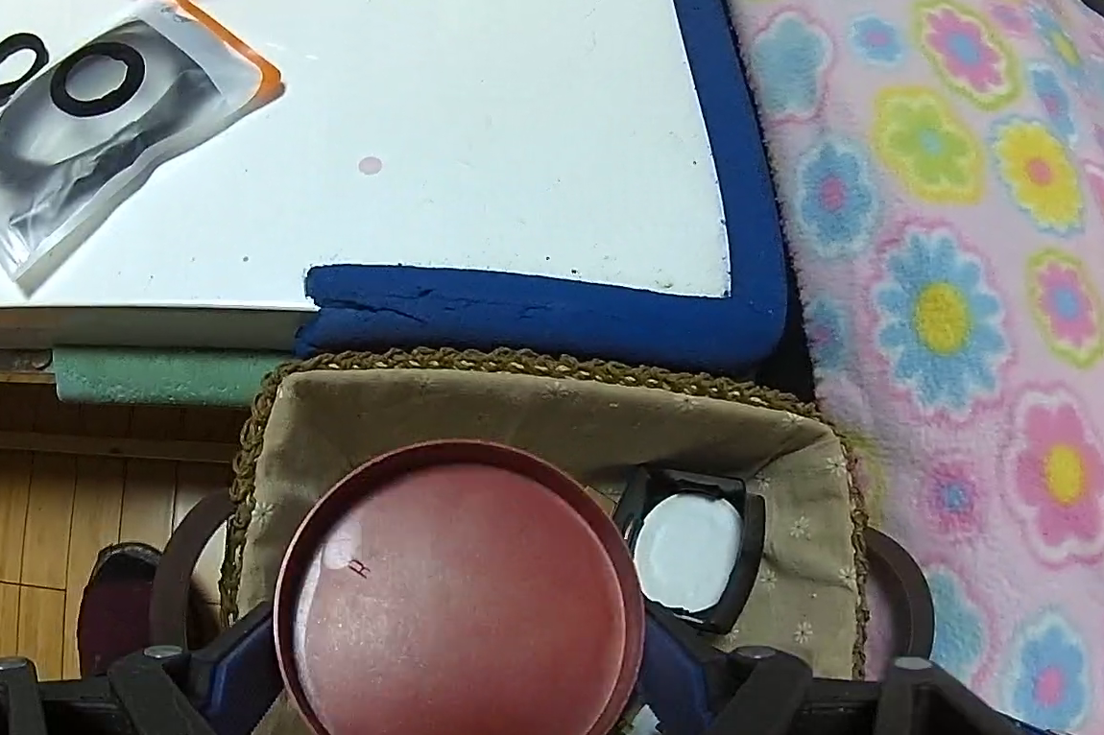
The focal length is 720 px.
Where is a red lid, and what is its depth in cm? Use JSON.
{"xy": [461, 618], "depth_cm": 13.3}
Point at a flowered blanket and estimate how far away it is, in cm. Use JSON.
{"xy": [1005, 198], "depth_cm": 24.3}
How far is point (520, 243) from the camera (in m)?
0.299
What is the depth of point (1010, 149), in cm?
24.8
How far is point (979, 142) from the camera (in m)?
0.252
